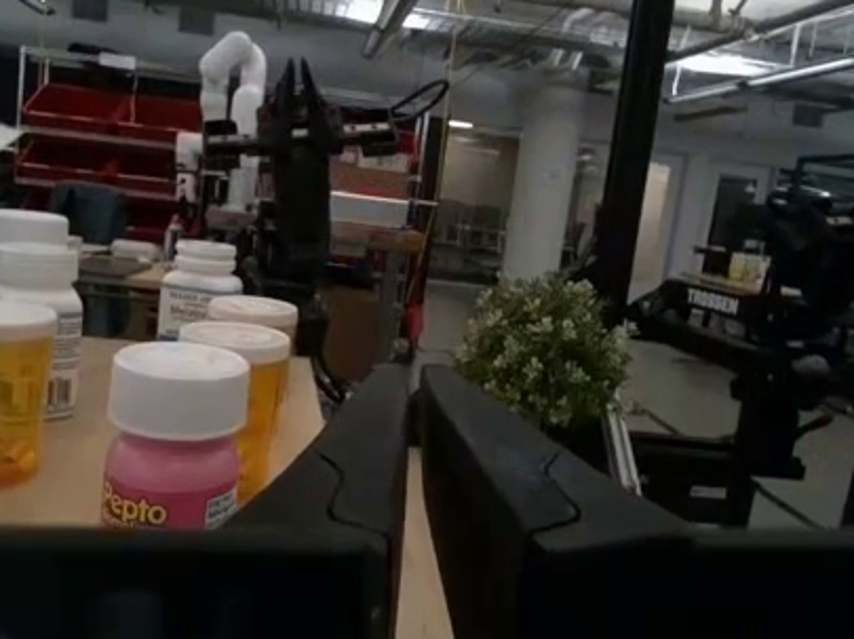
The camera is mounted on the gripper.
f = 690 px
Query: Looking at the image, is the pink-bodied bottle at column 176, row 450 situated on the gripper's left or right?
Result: left
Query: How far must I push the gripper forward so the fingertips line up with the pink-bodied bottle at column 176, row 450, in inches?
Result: 4.0
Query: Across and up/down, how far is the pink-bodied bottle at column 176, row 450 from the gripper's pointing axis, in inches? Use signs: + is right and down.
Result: [-2.9, 3.1]
